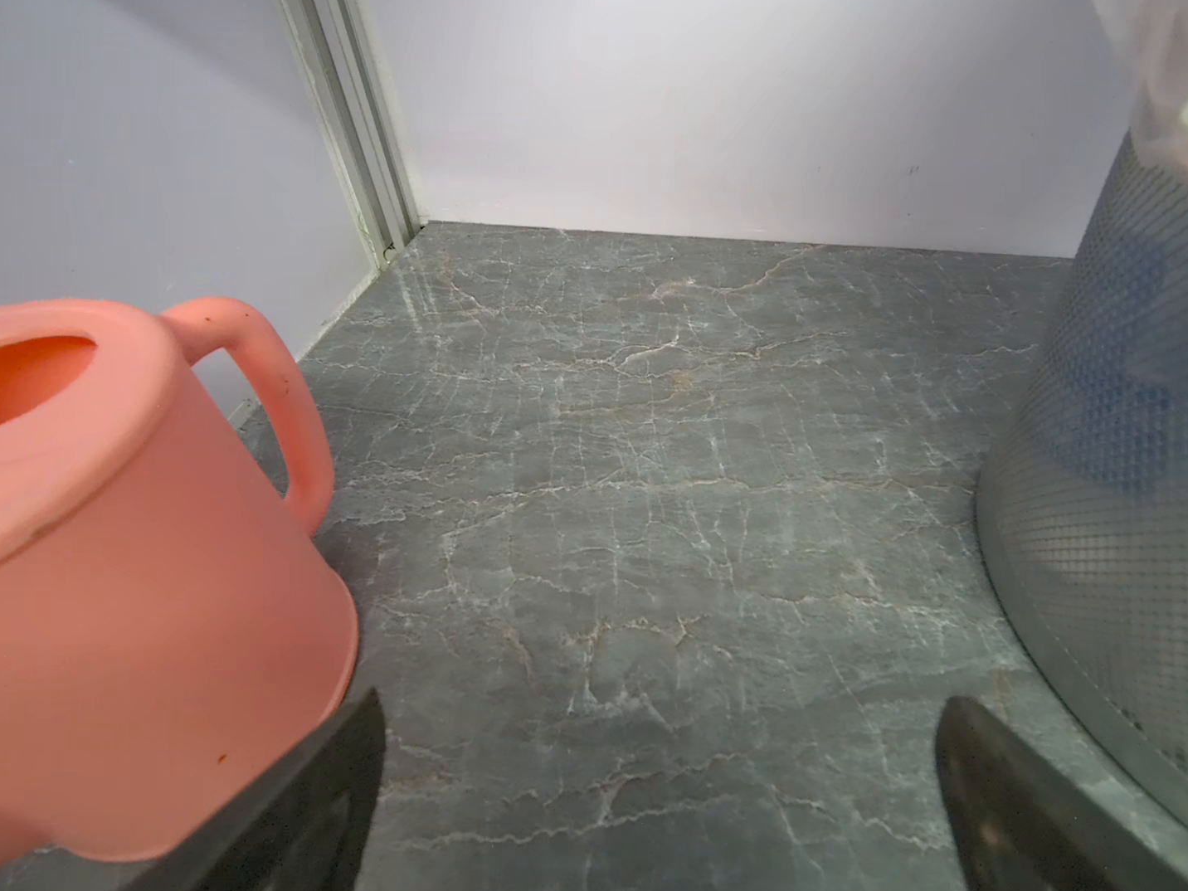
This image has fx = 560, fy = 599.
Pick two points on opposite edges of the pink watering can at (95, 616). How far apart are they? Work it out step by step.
True span ≈ 14.0 cm
Opposite edges: (92, 301), (98, 857)
Span in pixels = √((98 - 92)² + (857 - 301)²) = 556 px
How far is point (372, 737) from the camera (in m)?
0.094
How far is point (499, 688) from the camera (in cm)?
19.3
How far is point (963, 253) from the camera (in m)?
0.390
